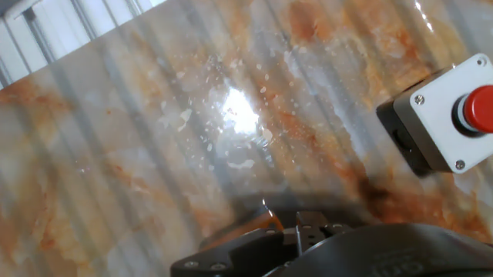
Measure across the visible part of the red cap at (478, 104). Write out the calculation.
Physical span ≈ 2.8 cm
Edge pixels: (478, 88), (478, 129)
Span in the image = 129 - 88 = 41 px
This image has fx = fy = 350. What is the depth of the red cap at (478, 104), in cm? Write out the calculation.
Distance from the camera = focal length * physical span / span in the image = 350 * 2.8 / 41 = 23.9 cm
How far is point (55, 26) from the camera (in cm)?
32.6
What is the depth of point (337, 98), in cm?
33.2
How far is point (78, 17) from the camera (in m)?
0.327
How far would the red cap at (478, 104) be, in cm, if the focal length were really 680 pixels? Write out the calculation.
Distance from the camera = focal length * physical span / span in the image = 680 * 2.8 / 41 = 46.4 cm
